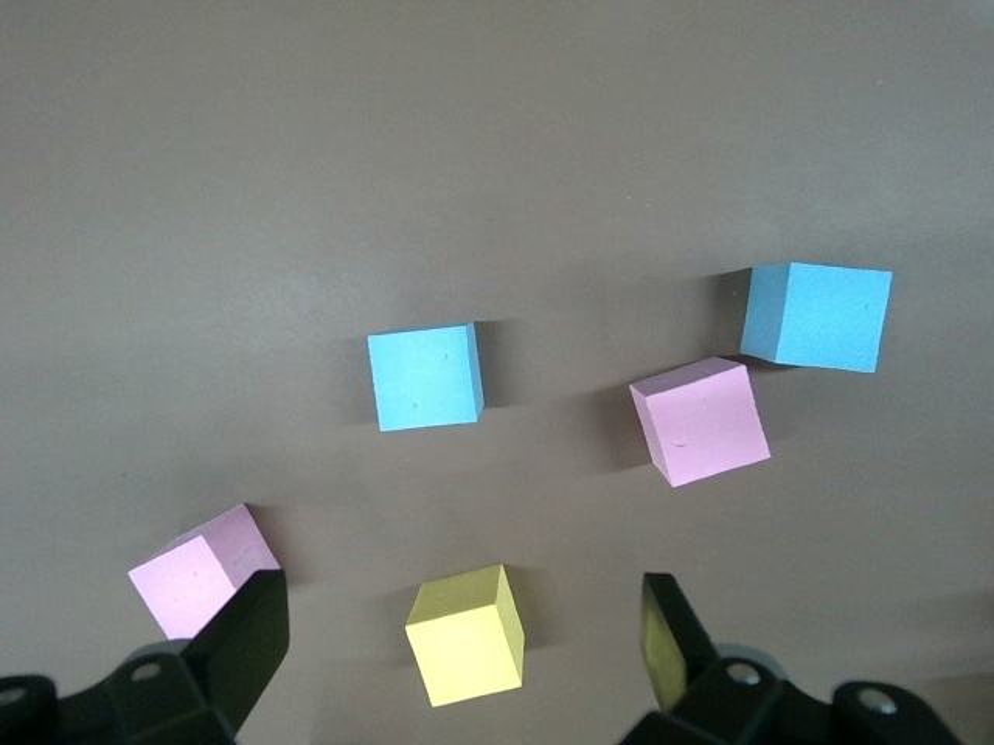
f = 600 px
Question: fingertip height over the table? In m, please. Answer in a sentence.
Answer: I'd estimate 0.265 meters.

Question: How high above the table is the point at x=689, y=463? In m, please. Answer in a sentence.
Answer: It's 0.059 meters up.

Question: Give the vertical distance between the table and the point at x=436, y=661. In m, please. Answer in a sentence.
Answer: Its height is 0.061 meters.

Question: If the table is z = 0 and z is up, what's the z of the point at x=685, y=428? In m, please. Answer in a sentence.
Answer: Its height is 0.059 meters.

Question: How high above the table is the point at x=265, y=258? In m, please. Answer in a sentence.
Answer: It's 0.000 meters up.

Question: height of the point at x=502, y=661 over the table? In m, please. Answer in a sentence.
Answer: Its height is 0.061 meters.

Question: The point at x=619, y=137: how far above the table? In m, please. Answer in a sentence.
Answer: It's 0.000 meters up.

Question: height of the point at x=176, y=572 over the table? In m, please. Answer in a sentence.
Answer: Its height is 0.058 meters.

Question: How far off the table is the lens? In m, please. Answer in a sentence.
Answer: The camera is at 0.418 meters.

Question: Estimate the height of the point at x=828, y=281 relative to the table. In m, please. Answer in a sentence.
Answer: It's 0.061 meters up.

